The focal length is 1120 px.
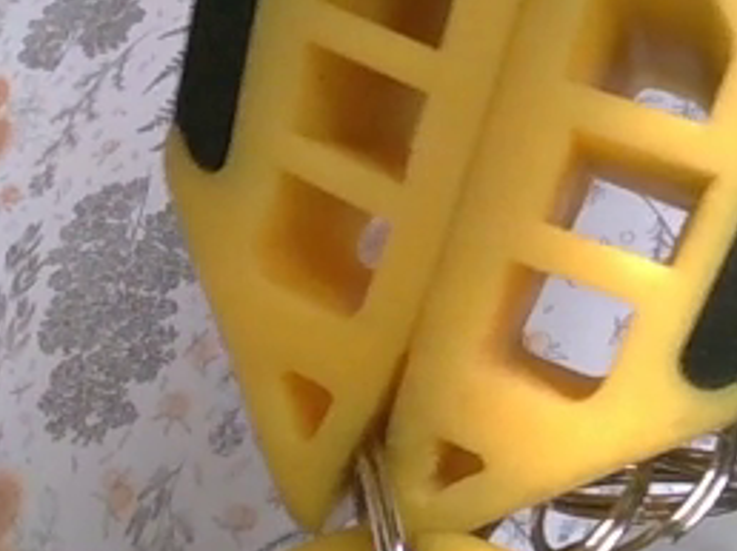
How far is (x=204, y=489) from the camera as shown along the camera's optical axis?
0.500m

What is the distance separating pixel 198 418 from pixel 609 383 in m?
0.450

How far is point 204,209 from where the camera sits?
9.4cm

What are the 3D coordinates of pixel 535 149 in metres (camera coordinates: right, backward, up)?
(0.012, -0.080, 0.009)

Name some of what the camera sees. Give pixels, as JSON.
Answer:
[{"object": "thin metal keyring", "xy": [389, 509]}]

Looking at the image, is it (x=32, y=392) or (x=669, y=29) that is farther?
(x=32, y=392)

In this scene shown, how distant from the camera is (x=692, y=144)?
76 mm

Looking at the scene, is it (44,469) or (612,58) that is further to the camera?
(44,469)

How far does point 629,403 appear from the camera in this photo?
0.084 metres

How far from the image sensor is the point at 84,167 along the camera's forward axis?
0.635 metres

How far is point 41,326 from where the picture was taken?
0.582 metres

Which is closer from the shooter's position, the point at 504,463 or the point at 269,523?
the point at 504,463

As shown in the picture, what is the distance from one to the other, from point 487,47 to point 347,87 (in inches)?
0.58

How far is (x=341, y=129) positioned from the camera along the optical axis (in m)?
0.091

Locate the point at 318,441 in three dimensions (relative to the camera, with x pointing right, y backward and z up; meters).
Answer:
(-0.004, -0.096, -0.014)

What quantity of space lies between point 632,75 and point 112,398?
482 mm

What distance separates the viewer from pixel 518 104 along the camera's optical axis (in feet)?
0.260
